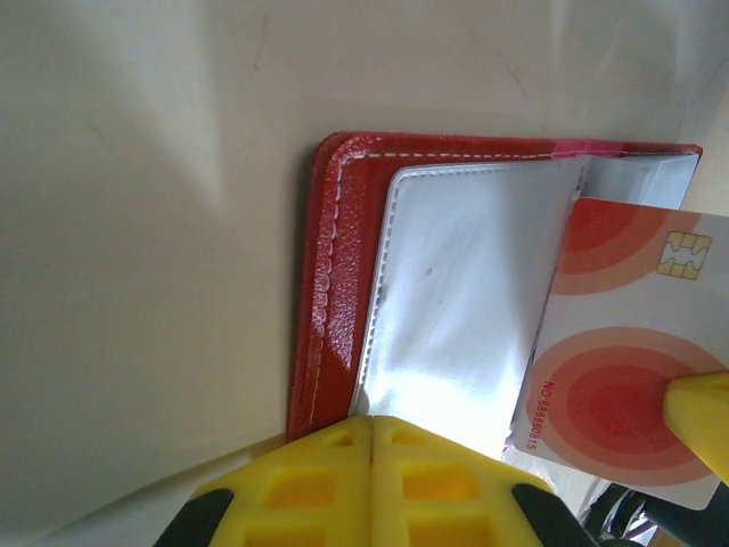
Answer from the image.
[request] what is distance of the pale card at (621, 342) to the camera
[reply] The range from the camera to the pale card at (621, 342) is 12.0 centimeters.
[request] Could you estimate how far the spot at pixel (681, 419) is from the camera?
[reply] The camera is separated from the spot at pixel (681, 419) by 11.2 centimeters.
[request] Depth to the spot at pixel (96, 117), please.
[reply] The camera sees the spot at pixel (96, 117) at a depth of 4.6 centimeters.
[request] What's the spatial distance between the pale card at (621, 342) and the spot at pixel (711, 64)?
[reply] In the real scene, the pale card at (621, 342) and the spot at pixel (711, 64) are separated by 10.1 centimeters, point to point.
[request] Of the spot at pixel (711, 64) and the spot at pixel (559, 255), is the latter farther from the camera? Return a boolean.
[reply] false
